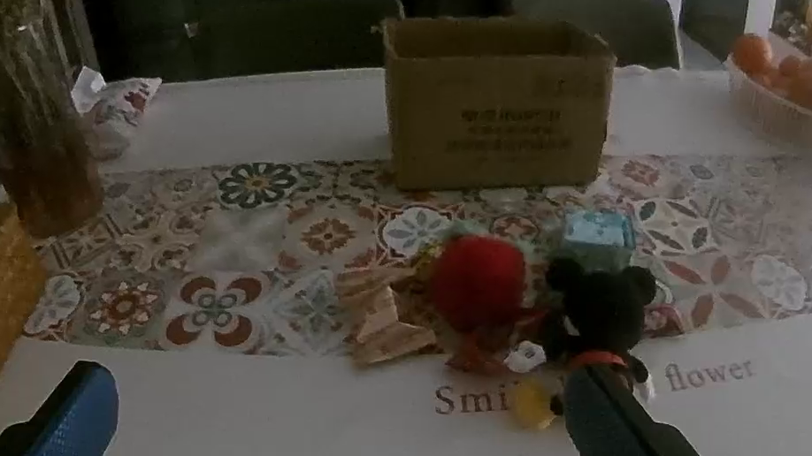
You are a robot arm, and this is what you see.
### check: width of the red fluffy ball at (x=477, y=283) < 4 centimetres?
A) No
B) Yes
A

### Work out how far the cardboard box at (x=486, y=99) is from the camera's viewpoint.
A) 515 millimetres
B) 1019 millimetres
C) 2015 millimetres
A

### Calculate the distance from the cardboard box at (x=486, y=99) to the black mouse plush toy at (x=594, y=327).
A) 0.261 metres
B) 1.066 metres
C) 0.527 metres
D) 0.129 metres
A

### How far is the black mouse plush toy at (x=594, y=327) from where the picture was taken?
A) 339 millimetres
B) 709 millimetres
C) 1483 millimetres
A

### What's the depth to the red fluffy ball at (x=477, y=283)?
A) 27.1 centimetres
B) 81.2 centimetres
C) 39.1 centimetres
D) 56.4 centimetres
C

